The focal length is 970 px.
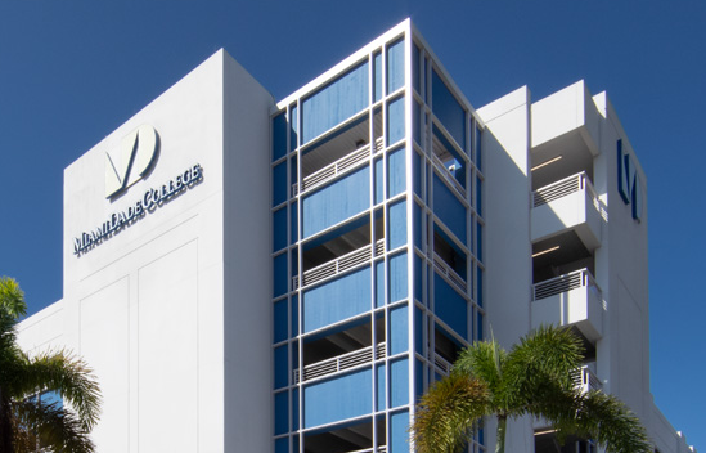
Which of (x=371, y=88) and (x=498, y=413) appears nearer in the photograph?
(x=498, y=413)

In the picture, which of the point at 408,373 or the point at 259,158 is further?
the point at 259,158

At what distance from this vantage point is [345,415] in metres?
31.1

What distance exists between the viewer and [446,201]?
3383 centimetres

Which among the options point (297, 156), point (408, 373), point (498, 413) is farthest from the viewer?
point (297, 156)

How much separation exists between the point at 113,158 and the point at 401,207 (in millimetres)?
12920

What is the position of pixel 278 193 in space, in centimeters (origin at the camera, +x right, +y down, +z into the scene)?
(-272, -117, 3539)

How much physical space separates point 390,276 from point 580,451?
32.1ft

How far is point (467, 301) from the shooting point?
34.3 meters

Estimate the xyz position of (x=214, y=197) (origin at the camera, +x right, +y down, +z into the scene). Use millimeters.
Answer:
(-4696, -961, 32826)

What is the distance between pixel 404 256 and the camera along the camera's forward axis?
101 ft

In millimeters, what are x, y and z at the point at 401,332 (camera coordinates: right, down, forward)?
(1523, 3327, 30308)

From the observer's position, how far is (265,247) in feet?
113

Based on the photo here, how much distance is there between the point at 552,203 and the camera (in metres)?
35.0

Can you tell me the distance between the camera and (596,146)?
3693cm

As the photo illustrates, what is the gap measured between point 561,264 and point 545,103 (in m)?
6.64

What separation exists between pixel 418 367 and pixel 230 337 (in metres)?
6.29

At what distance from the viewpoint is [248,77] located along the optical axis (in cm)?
3524

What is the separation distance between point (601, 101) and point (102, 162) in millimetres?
19845

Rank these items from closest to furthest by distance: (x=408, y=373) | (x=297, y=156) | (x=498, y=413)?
(x=498, y=413) < (x=408, y=373) < (x=297, y=156)

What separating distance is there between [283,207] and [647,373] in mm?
17520

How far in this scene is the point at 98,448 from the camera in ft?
113

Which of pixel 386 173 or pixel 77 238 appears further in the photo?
pixel 77 238
